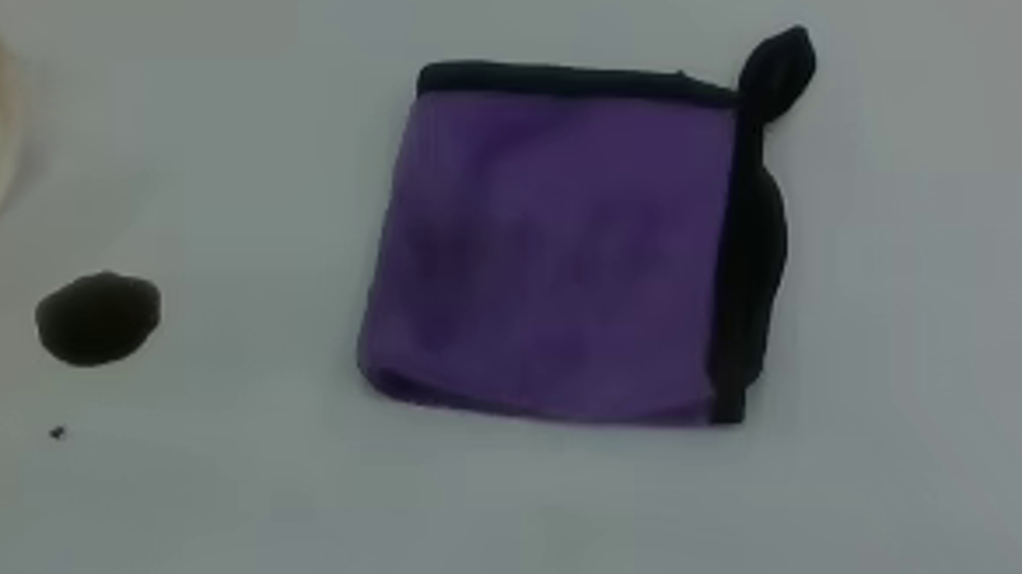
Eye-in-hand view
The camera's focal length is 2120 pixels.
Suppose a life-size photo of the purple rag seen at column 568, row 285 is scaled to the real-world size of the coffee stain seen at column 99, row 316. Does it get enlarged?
No
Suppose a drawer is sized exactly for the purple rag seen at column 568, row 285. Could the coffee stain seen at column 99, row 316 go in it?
Yes
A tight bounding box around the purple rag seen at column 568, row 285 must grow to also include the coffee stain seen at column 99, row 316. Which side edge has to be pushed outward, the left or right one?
Left
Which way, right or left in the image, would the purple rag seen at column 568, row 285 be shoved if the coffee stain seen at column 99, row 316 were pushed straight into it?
Right
